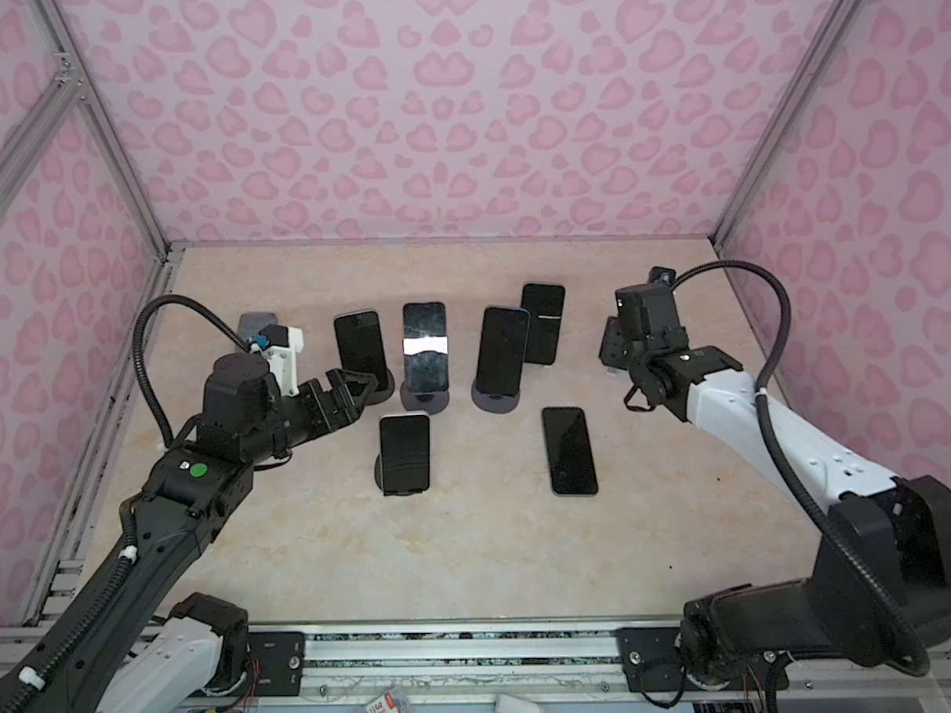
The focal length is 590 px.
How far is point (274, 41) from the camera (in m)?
0.937
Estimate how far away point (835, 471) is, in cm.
47.2
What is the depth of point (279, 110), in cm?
102.7
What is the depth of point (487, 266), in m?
1.195
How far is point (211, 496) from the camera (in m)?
0.536
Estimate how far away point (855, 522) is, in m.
0.426
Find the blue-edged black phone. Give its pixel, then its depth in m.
(504, 336), 0.920 m
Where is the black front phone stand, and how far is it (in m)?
(385, 492), 0.861 m
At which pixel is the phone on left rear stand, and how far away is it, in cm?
(361, 338), 91.3 cm
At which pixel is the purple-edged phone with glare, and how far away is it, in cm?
(426, 343), 94.1 cm
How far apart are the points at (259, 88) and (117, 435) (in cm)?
62.9
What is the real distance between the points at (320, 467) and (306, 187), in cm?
53.9
